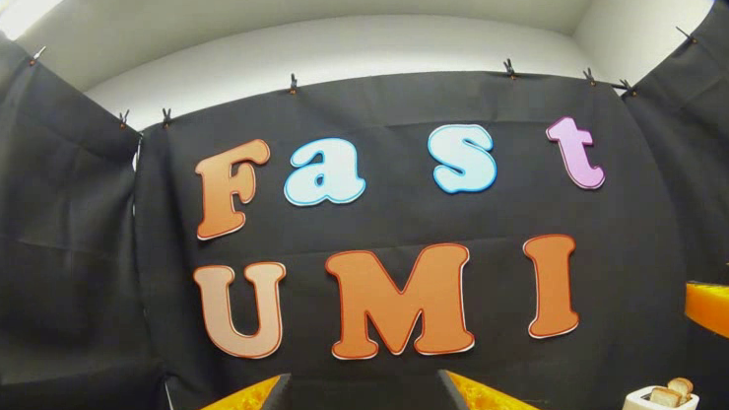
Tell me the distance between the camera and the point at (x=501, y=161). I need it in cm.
roughly 82.8 cm
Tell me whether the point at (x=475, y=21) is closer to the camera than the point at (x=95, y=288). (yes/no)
no
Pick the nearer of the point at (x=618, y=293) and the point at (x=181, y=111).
the point at (x=618, y=293)
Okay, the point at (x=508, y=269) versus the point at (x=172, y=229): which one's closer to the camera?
the point at (x=508, y=269)
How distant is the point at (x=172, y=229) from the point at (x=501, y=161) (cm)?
roughly 108.1 cm
